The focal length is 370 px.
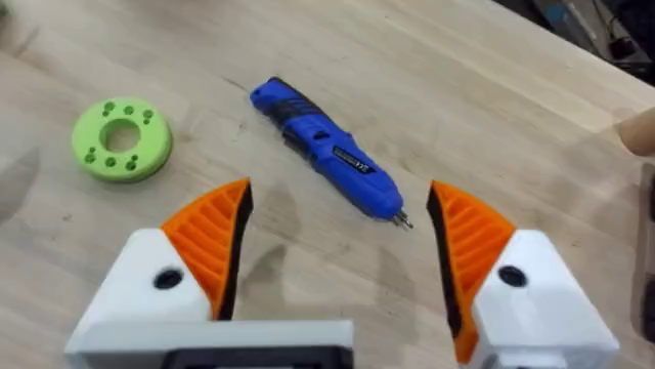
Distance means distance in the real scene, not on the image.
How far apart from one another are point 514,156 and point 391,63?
0.437 ft

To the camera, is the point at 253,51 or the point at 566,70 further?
the point at 566,70

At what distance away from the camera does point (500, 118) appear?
1.086 feet

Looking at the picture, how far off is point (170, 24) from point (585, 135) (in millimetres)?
373

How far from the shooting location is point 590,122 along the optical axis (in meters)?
0.348

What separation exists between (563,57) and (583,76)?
0.026 m

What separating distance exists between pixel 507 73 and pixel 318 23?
0.583 feet

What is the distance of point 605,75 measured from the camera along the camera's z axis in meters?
0.367

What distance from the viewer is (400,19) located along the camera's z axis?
0.334m

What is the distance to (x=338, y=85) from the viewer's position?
0.309m

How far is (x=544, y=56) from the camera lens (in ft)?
1.176

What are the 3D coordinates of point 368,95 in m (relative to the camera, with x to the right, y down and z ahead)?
(0.031, -0.069, 0.312)

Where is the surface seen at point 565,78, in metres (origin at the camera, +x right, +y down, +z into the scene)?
(0.223, -0.096, 0.356)

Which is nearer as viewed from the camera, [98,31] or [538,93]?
[98,31]

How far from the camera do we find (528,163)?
0.324 meters

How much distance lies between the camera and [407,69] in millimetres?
324

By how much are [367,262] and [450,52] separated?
202mm

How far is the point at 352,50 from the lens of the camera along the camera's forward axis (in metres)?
0.319

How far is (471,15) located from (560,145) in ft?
0.474

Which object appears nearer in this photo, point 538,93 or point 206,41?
point 206,41

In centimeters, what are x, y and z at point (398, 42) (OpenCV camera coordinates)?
(5.8, -12.0, 32.8)
